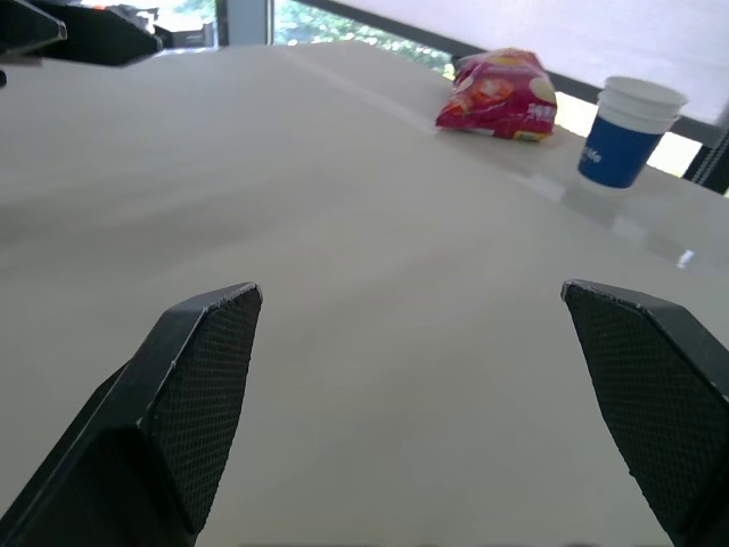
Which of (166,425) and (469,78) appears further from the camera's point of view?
(469,78)

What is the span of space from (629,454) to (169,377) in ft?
0.25

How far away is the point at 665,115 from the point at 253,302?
0.47 m

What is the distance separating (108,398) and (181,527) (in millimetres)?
23

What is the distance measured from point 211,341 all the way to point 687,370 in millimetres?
74

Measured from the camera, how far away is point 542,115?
522 mm

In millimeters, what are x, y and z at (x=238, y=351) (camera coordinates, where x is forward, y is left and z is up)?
(88, 25, -16)

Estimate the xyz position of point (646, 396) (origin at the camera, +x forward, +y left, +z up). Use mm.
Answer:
(72, -46, -20)

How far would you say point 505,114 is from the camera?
0.53 meters

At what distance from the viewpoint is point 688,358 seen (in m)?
0.06

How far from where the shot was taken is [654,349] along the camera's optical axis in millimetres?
71

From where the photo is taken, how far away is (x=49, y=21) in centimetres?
17.8

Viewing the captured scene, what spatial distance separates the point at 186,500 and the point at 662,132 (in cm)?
51.0

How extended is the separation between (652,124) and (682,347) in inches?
17.60

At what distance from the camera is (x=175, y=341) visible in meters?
0.07

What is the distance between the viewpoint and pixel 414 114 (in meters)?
0.58

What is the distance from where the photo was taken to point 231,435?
0.08 metres

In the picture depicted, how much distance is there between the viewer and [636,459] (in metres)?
0.07

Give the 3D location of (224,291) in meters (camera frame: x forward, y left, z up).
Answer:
(0.092, 0.029, -0.004)
